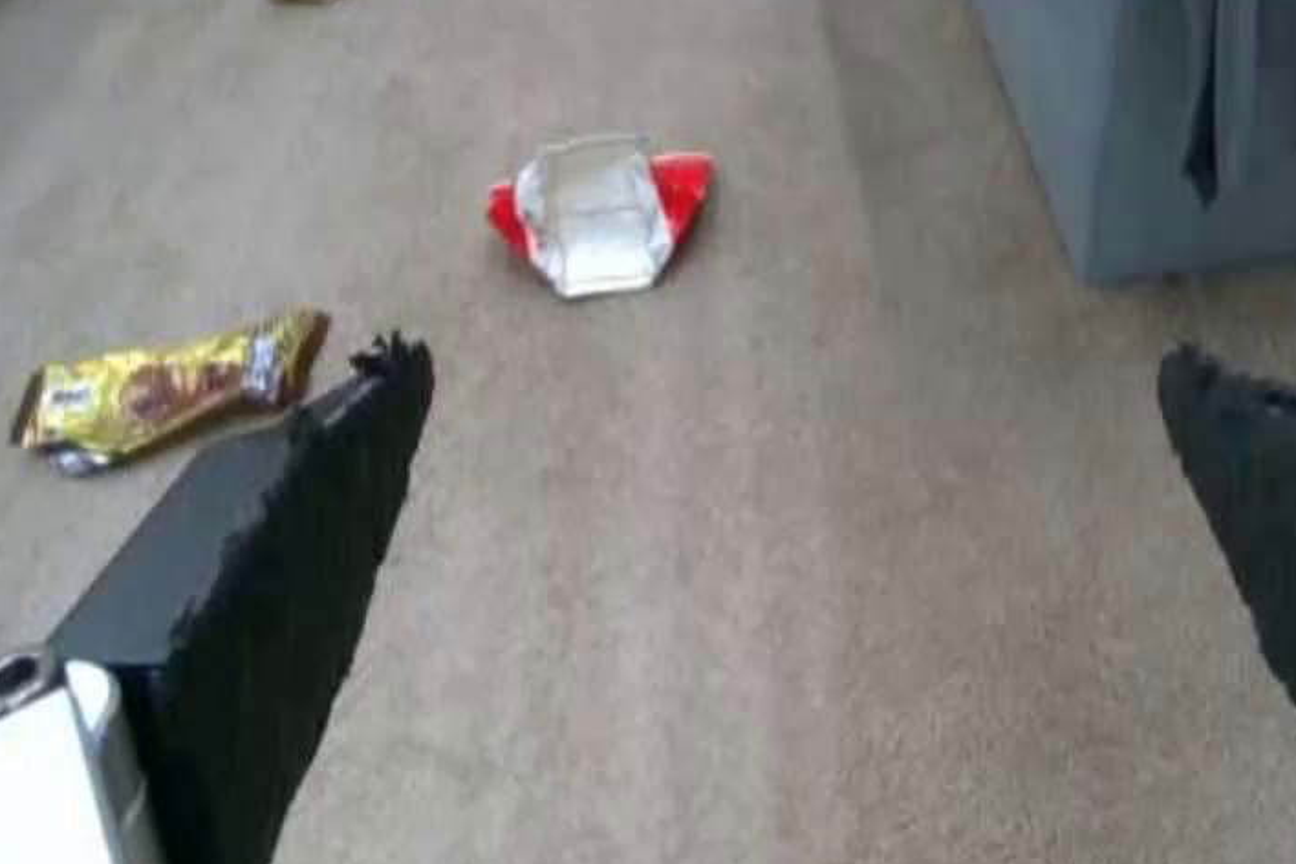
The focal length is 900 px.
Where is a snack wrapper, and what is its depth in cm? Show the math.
Pixel: (92, 414)
Opposite edges: (11, 431), (310, 366)
Size in pixels = √((310 - 11)² + (431 - 366)²) = 306 px
Actual size ≈ 20.4 cm
Distance = focal length · actual size / size in pixels = 900 · 20.4 / 306 = 60.0 cm
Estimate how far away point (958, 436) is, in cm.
49.2
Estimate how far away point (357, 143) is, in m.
0.760
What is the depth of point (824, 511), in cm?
48.0
